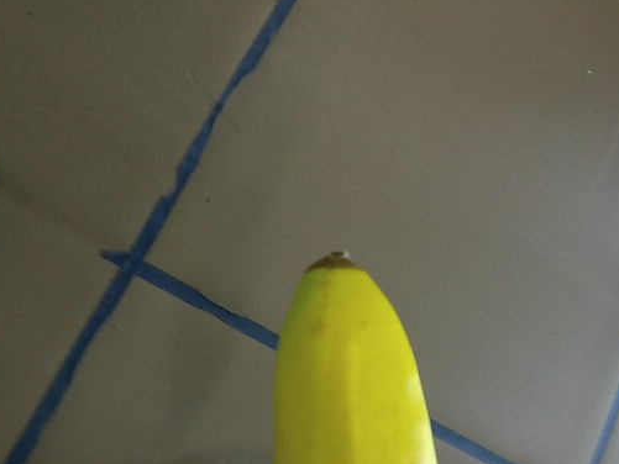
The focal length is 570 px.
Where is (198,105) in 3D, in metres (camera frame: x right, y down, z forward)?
(-0.070, -0.080, 0.362)

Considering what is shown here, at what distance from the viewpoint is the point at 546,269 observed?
0.461 m

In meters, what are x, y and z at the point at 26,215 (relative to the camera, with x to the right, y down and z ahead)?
(-0.161, -0.009, 0.323)

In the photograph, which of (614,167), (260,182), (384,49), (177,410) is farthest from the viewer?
(614,167)

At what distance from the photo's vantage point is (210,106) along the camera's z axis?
0.365m

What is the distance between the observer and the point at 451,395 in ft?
1.389

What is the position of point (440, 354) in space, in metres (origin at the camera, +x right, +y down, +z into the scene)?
(0.097, 0.091, 0.421)

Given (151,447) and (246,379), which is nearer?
(151,447)

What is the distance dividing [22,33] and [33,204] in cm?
9.7

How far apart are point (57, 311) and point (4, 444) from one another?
0.258ft

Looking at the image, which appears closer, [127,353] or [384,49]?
[127,353]

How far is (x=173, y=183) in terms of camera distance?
35.4 cm

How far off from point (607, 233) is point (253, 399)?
33.0 centimetres

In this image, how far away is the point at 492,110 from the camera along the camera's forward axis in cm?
44.7

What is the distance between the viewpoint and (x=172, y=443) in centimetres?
34.7

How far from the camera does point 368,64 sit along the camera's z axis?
408 mm

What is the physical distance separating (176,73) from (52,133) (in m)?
0.083

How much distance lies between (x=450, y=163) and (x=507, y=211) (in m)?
0.063

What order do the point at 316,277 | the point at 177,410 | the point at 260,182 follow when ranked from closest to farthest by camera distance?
the point at 316,277
the point at 177,410
the point at 260,182

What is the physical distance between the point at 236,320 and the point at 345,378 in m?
0.237

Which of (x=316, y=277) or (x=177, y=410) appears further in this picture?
(x=177, y=410)

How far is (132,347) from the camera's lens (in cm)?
34.1

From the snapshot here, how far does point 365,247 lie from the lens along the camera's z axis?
15.81 inches
